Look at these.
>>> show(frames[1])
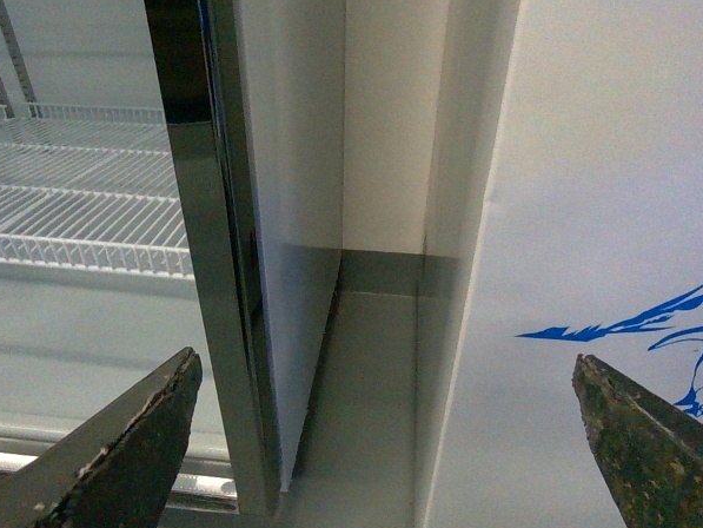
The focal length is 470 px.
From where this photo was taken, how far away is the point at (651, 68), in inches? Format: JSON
{"value_in": 8.5}

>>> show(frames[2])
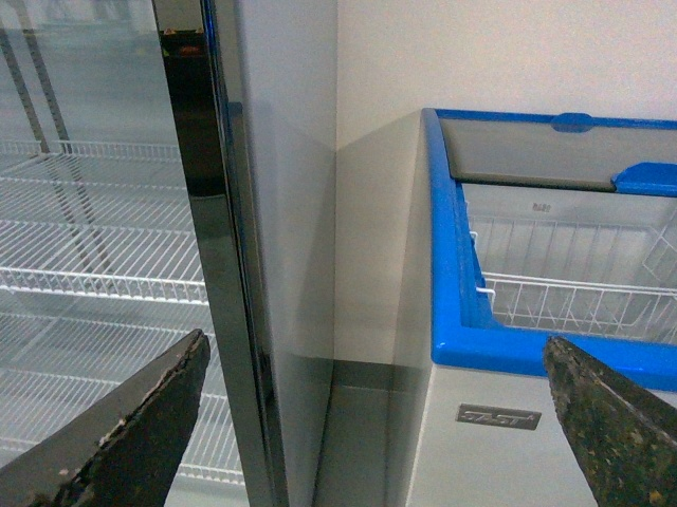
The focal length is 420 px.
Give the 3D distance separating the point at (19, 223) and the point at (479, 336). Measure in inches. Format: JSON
{"value_in": 26.7}

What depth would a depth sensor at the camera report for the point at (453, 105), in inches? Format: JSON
{"value_in": 30.4}

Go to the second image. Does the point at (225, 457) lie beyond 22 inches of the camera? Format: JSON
{"value": true}

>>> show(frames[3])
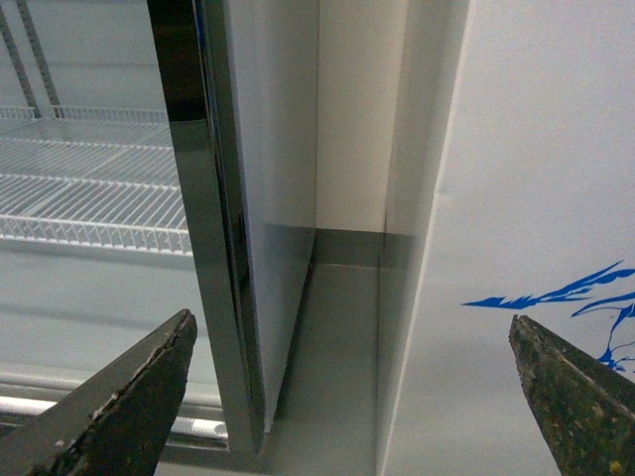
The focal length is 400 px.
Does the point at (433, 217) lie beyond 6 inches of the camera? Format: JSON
{"value": true}

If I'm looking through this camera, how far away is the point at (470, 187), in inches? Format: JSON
{"value_in": 10.0}

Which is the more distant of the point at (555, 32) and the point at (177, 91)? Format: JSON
{"value": "point at (177, 91)"}

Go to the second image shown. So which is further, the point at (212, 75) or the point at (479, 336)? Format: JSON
{"value": "point at (479, 336)"}

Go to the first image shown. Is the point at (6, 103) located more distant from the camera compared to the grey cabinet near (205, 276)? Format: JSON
{"value": true}

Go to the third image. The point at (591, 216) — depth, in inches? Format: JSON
{"value_in": 10.0}

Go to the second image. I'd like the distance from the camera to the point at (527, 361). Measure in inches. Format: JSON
{"value_in": 12.8}

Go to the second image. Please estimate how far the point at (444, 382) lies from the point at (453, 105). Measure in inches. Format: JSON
{"value_in": 23.0}

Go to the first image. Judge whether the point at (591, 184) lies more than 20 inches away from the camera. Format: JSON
{"value": false}

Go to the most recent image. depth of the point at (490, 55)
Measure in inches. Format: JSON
{"value_in": 8.4}

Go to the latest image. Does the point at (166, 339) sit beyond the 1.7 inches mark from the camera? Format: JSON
{"value": true}

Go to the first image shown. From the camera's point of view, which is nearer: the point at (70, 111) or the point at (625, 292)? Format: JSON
{"value": "point at (625, 292)"}

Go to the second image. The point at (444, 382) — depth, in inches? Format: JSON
{"value_in": 13.9}

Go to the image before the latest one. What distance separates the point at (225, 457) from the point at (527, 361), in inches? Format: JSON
{"value_in": 23.7}

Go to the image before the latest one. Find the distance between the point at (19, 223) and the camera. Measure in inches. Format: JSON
{"value_in": 25.0}

